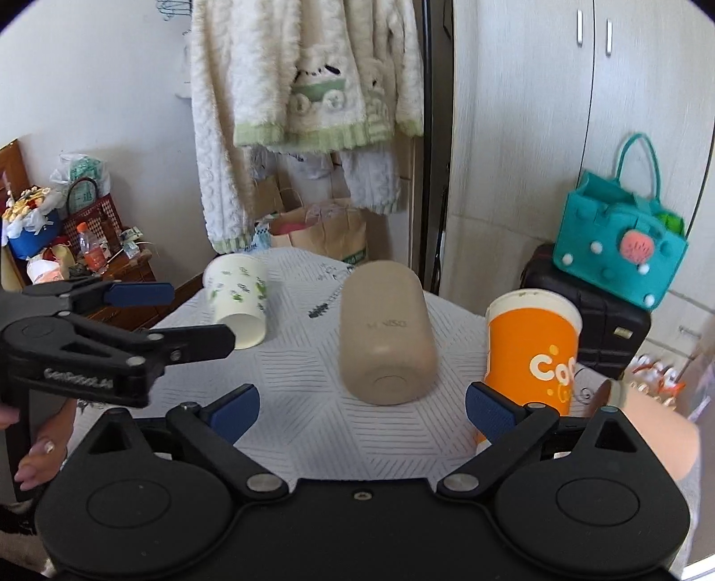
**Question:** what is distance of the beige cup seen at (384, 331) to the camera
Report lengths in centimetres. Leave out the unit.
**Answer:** 23.1

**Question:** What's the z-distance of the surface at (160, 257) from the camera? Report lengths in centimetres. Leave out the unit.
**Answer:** 124.2

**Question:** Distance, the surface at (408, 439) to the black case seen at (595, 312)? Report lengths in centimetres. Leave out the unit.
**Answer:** 62.1

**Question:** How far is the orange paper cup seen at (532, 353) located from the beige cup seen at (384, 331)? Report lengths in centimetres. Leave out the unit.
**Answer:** 10.8

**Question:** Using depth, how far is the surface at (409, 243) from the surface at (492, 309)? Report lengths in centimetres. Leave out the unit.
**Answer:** 100.9

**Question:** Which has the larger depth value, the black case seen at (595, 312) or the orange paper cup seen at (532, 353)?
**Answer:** black case

